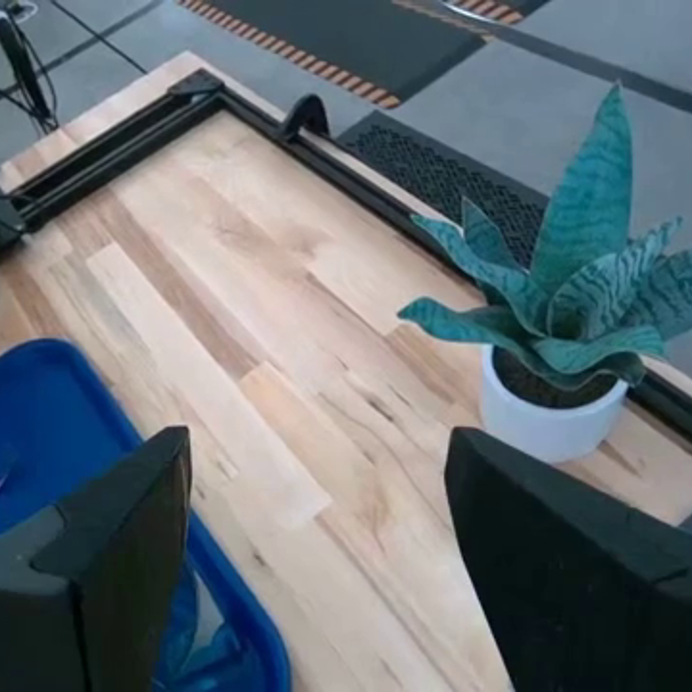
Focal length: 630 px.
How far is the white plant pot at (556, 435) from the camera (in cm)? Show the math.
Actual size ≈ 9.2 cm
Edge pixels: (480, 393), (610, 428)
Apparent size = √((610 - 480)² + (428 - 393)²) = 135 px
Depth = focal length · actual size / apparent size = 630 · 9.2 / 135 = 42.9 cm
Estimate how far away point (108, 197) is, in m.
0.805
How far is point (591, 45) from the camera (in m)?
2.198
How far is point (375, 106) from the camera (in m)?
2.304
